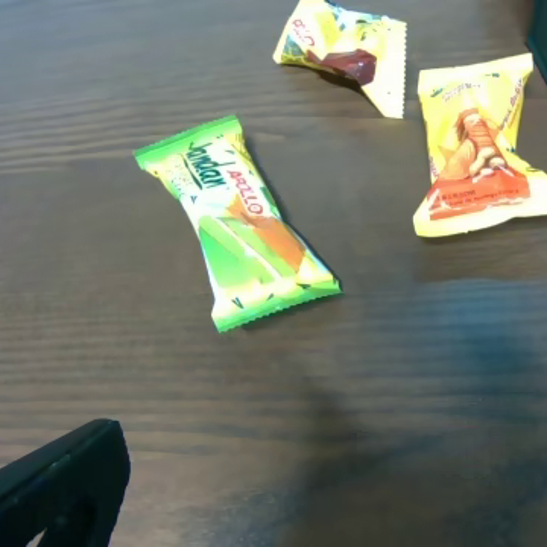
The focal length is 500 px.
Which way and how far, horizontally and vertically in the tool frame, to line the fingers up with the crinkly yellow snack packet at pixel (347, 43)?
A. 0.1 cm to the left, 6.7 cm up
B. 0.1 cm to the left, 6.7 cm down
A. 0.1 cm to the left, 6.7 cm up
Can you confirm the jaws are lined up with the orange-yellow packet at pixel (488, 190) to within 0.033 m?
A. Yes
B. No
B. No
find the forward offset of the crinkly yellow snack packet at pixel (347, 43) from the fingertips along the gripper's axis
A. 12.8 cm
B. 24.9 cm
B. 24.9 cm
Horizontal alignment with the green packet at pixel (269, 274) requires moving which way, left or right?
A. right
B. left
B. left
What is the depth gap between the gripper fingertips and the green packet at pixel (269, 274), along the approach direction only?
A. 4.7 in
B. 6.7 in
A. 4.7 in
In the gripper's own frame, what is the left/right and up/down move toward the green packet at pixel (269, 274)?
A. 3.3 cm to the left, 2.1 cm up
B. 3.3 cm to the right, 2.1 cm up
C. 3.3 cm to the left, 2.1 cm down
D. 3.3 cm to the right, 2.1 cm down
C. 3.3 cm to the left, 2.1 cm down
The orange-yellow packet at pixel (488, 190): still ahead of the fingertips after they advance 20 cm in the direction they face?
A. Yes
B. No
B. No
